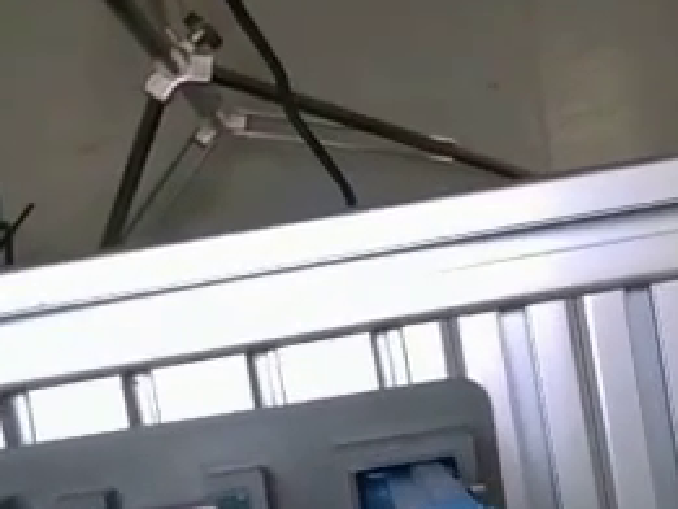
- I want the one farther from the camera, pixel x=258, y=460 or pixel x=9, y=235. Reply in plain English.
- Probably pixel x=9, y=235.
- does pixel x=203, y=260 sit further than 60 centimeters away from the lens
- No.
- What is the distance between the camera and pixel x=468, y=22 in cm? Reply in plain English.
- 115.8 centimeters or so.
